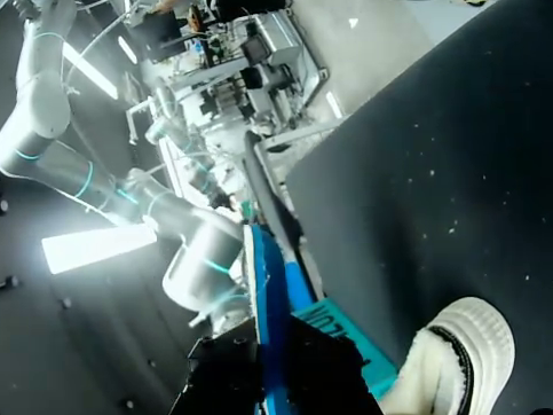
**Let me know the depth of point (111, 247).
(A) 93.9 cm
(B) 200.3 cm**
B

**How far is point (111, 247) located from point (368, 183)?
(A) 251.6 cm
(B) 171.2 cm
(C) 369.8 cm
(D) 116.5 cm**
A

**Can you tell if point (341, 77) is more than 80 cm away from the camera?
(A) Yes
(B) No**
A

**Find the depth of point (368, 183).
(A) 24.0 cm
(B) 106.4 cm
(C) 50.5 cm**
A

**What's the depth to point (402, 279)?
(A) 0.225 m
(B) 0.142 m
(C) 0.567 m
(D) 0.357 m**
A

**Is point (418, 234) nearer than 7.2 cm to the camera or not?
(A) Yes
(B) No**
B

